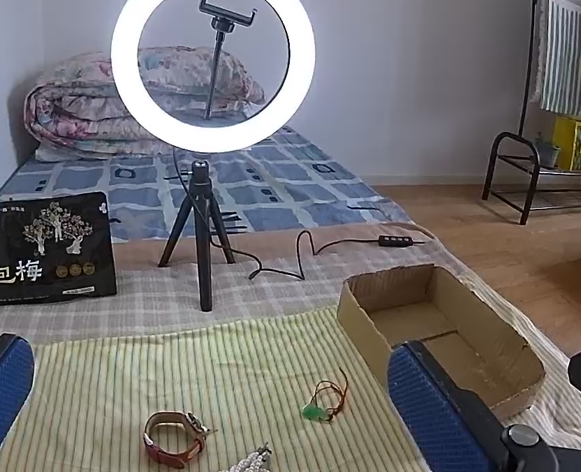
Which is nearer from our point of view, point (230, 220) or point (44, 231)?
point (44, 231)

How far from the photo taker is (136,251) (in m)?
0.687

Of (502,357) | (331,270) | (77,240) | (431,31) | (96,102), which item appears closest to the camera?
(502,357)

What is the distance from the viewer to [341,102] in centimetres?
187.4

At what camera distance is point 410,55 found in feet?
6.115

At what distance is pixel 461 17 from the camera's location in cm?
184.6

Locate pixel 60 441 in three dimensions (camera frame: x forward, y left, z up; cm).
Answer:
(33.5, 21.0, -20.2)

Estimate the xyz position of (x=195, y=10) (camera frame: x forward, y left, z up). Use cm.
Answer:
(151.0, 34.7, 89.7)

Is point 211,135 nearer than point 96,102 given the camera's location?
Yes

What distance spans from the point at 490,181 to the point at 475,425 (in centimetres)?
224.4

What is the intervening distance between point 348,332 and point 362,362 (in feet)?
0.165

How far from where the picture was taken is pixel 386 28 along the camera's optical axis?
1.773 metres

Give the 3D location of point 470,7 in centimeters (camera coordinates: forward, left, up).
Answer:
(183.3, -97.0, 112.0)

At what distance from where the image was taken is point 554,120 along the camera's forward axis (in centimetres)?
201.7

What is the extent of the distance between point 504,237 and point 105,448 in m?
1.739

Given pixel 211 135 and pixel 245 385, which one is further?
pixel 211 135

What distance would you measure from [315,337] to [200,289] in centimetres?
17.6

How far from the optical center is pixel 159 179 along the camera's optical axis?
1049mm

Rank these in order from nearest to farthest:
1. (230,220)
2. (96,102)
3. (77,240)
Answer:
(77,240) < (230,220) < (96,102)

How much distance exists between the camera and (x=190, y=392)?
0.429 m

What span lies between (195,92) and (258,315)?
836 millimetres

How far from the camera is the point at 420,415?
9.5 cm

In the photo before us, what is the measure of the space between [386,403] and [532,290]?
113.8 centimetres
